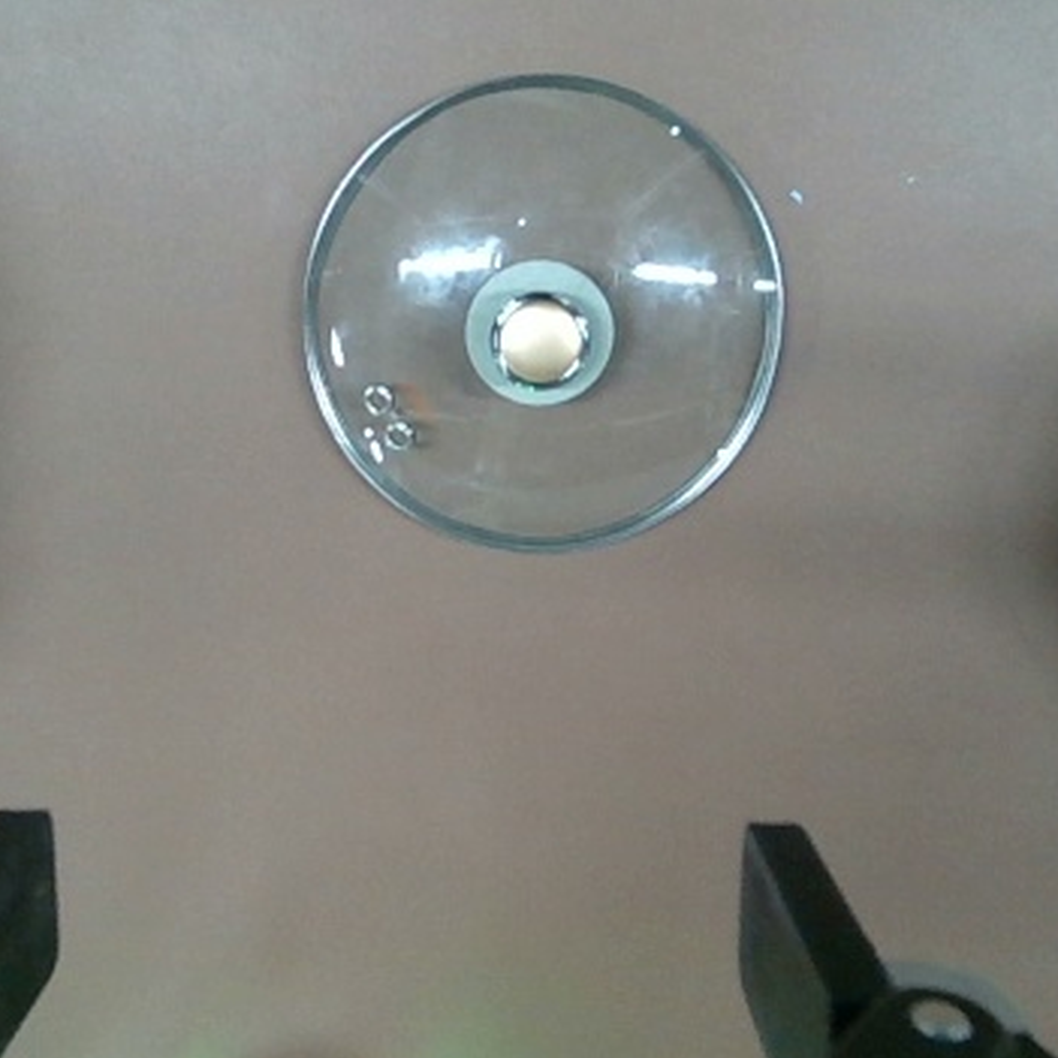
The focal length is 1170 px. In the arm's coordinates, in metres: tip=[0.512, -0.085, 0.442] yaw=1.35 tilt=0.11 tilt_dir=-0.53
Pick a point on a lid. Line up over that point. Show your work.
Lid: at (547, 281)
Going straight down, the gripper lands at: (483, 396)
Error right in the picture ≈ 0.033 m
Error up in the picture ≈ 0.060 m
Picture right, in the arm's axes = (cos(yaw), sin(yaw)) = (cos(1.35), sin(1.35)) = (0.219, 0.976)
Picture up, in the arm's axes = (-sin(yaw), cos(yaw)) = (-0.976, 0.219)
Move = error right × picture right + error up × picture up = 0.033 × (0.219, 0.976) + 0.060 × (-0.976, 0.219) = (-0.051, 0.045) m
Goal = tip + move = (0.512, -0.085) + (-0.051, 0.045) = (0.461, -0.040) m
Distance to move = √((-0.051)² + 0.045²) = 0.068 m
Lined up before moving (within 0.02 m)? 0.068 ≥ 0.02, so no
